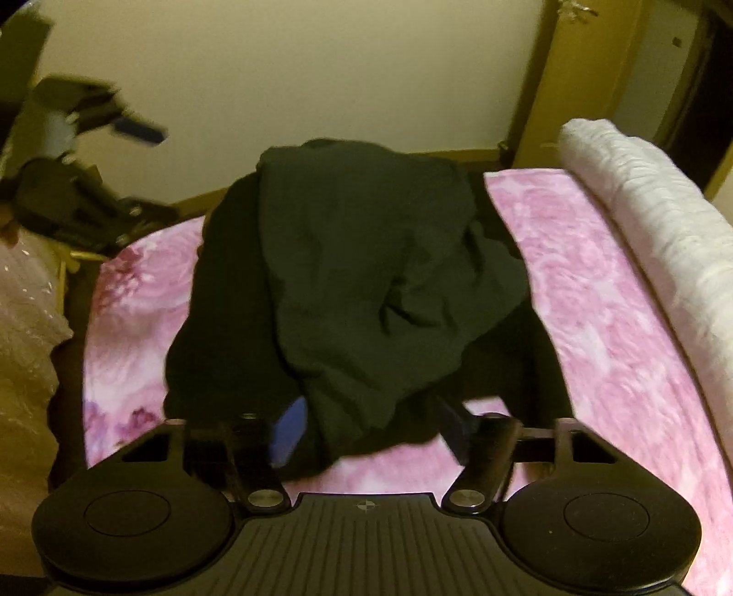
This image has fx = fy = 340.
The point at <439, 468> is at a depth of 0.30 meters.
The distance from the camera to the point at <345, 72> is 0.88 meters.
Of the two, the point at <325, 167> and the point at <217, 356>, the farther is the point at <325, 167>.
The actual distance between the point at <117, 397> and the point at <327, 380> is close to 0.26 meters.
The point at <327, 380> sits 0.29 meters from the camera.
